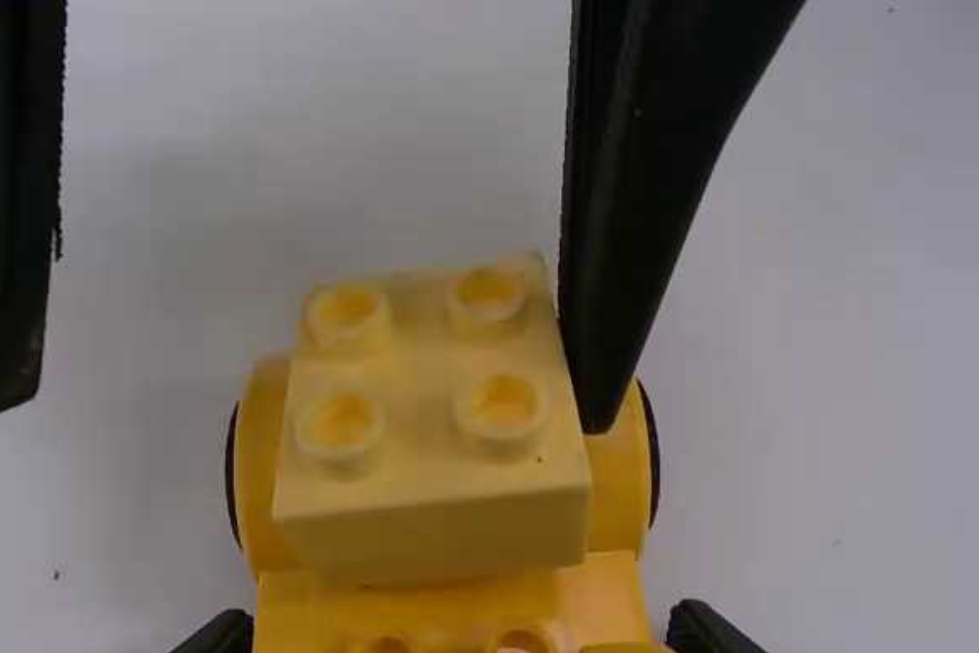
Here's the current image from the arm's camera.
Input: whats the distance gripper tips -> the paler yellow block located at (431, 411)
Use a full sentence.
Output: The distance separating the paler yellow block located at (431, 411) from the fingertips is 0.042 m.
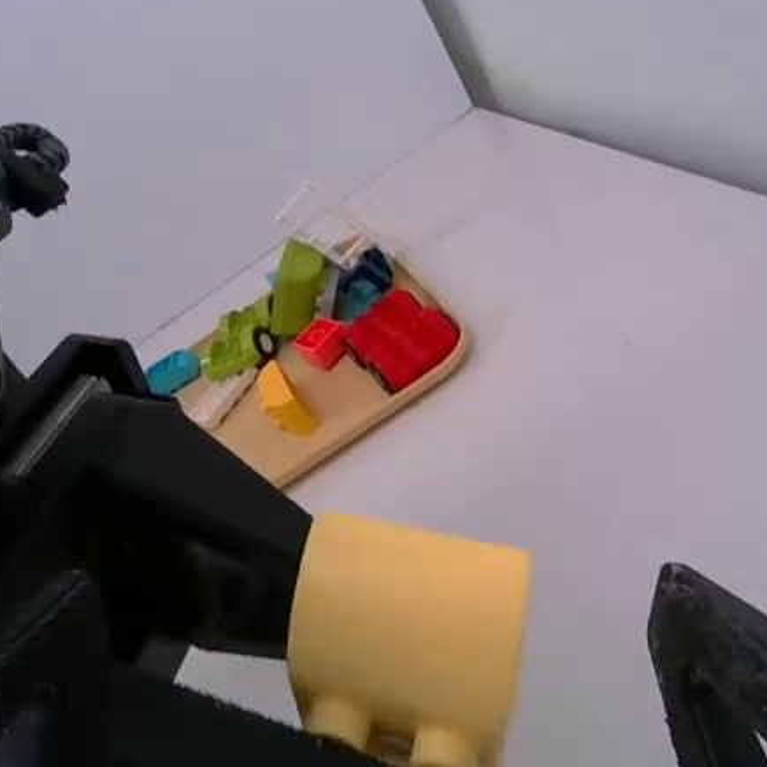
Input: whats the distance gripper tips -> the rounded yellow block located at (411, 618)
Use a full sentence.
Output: The distance separating the rounded yellow block located at (411, 618) from the fingertips is 0.006 m.
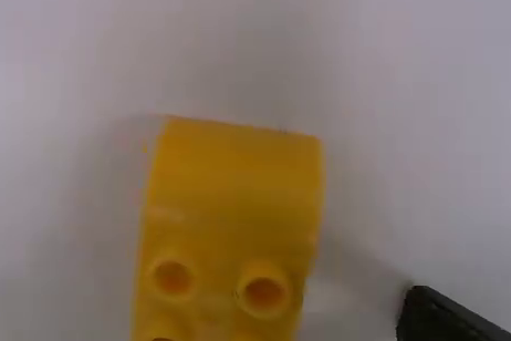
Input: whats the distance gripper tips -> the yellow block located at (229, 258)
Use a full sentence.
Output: The distance separating the yellow block located at (229, 258) from the fingertips is 0.027 m.
